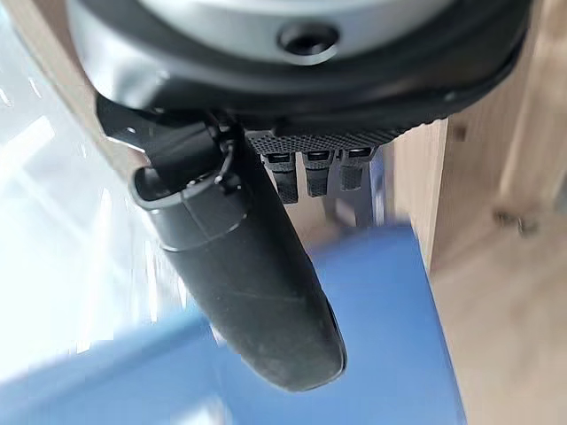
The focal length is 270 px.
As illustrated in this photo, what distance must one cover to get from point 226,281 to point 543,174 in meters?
0.831

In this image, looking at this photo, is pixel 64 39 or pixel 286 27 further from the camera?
pixel 64 39

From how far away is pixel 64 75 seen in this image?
6.81 inches

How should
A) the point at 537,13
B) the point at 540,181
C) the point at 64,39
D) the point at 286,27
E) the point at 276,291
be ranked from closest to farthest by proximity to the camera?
the point at 286,27 < the point at 276,291 < the point at 64,39 < the point at 537,13 < the point at 540,181

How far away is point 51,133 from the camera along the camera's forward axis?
311mm

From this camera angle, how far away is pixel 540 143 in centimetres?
58.6

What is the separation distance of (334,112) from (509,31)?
33 mm

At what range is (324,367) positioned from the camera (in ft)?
0.262

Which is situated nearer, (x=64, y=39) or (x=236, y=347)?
(x=236, y=347)

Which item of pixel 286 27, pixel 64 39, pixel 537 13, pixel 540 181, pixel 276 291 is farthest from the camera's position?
pixel 540 181

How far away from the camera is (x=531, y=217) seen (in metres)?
0.661

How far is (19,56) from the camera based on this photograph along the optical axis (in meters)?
0.185

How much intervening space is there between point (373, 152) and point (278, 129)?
5.7 centimetres

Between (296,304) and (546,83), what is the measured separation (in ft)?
2.477

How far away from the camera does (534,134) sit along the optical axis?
58.6cm

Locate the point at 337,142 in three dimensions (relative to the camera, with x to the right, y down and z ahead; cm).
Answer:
(1.6, -2.3, 7.9)

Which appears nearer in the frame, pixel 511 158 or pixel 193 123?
pixel 193 123

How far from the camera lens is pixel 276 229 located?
0.062 metres

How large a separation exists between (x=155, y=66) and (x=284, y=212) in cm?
3.9

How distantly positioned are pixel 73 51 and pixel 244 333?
0.214 m

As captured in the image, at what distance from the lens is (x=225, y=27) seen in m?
0.040

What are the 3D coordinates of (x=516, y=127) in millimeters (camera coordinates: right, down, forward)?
(541, -214, 613)

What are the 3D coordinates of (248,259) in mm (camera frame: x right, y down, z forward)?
(-8, 9, 61)
